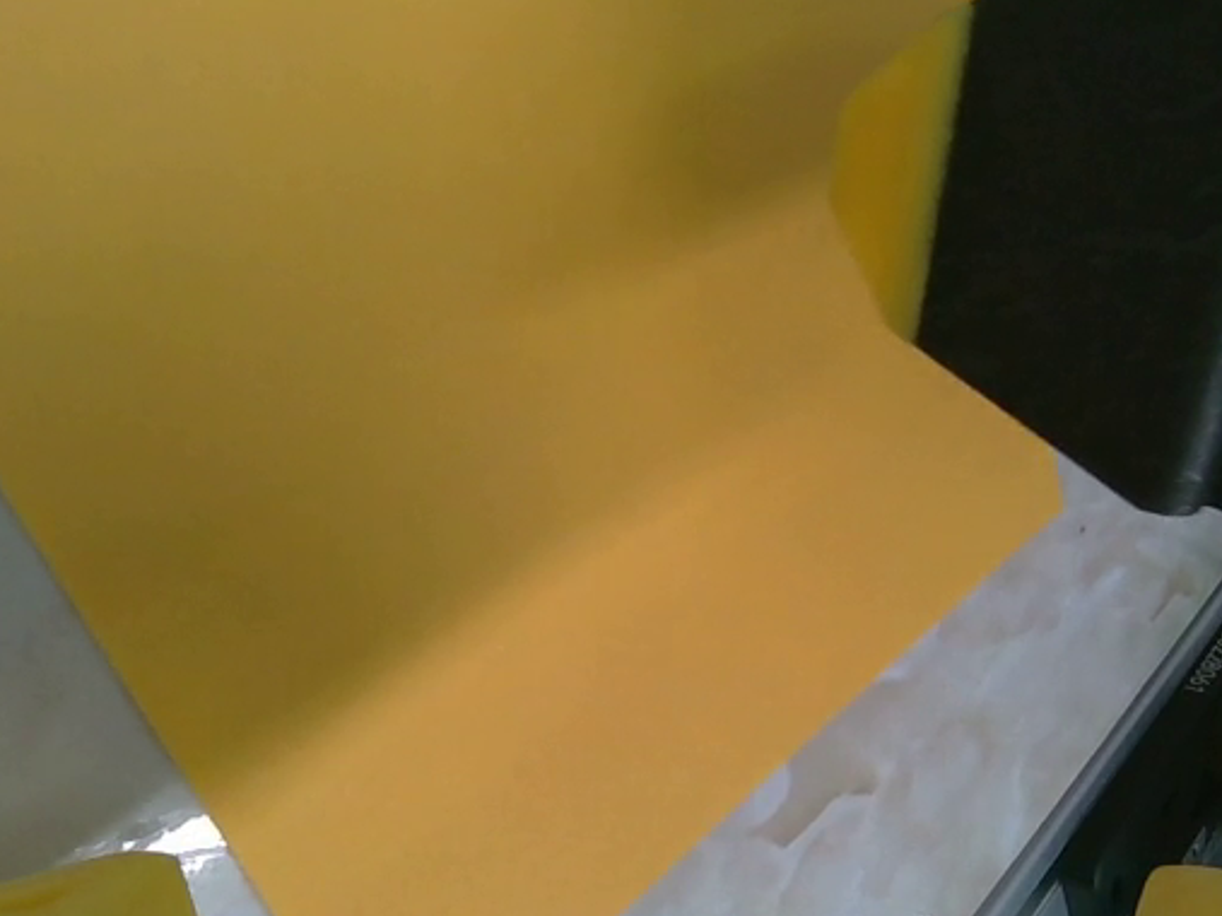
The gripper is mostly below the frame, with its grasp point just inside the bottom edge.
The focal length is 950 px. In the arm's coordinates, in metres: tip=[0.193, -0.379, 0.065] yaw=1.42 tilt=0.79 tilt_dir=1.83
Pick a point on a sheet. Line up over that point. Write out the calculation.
Sheet: at (483, 432)
Where the gripper would land: (422, 766)
Offset right in the image ≈ 0.010 m
Offset up in the image ≈ 0.044 m
Image right, in the arm's axes = (cos(yaw), sin(yaw)) = (cos(1.42), sin(1.42)) = (0.150, 0.989)
Image up, in the arm's axes = (-sin(yaw), cos(yaw)) = (-0.989, 0.150)
Move = offset right × image right + offset up × image up = 0.010 × (0.150, 0.989) + 0.044 × (-0.989, 0.150) = (-0.042, 0.016) m
Goal = tip + move = (0.193, -0.379) + (-0.042, 0.016) = (0.151, -0.363) m
Distance to move = √((-0.042)² + 0.016²) = 0.045 m
Lined up to begin with (within 0.02 m)? 0.045 ≥ 0.02, so no
